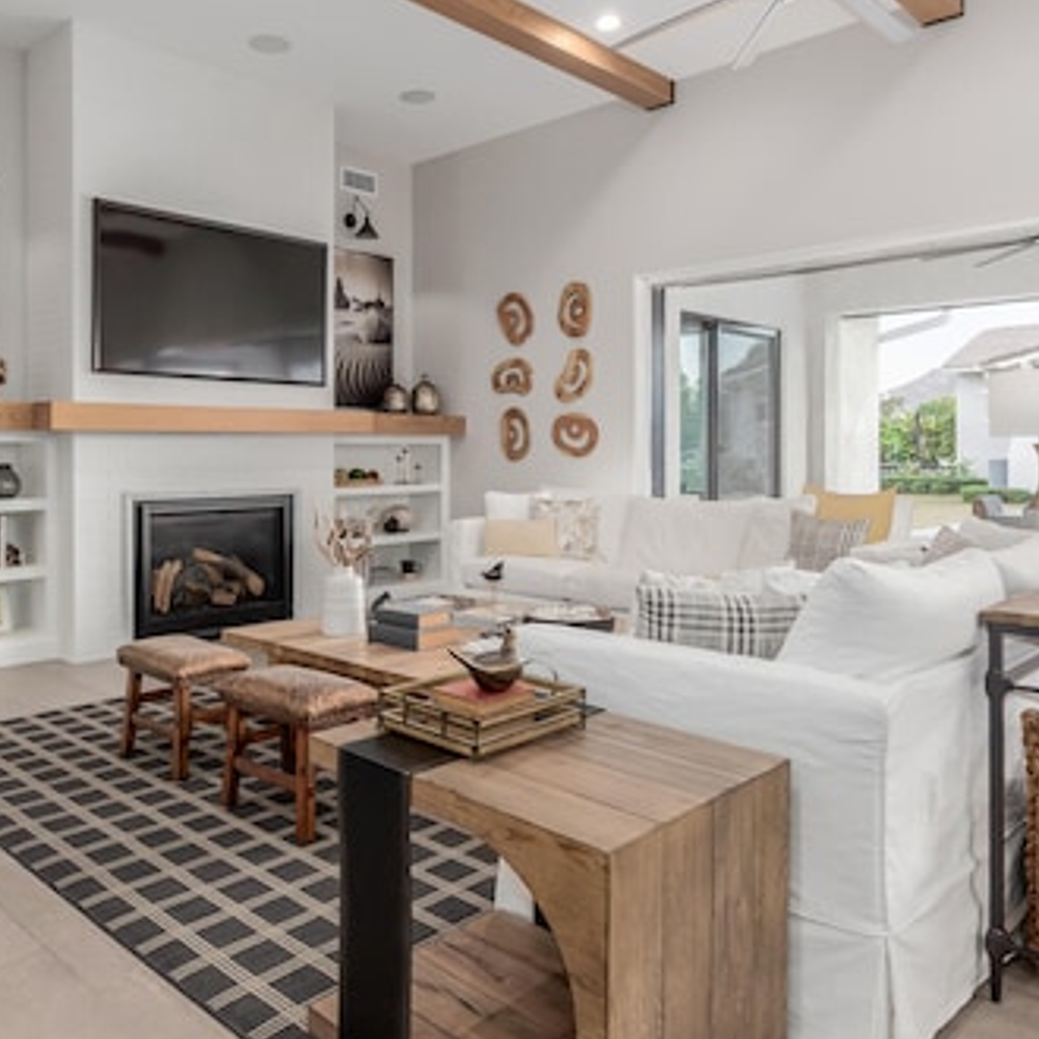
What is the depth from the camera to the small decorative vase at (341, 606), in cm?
371.3
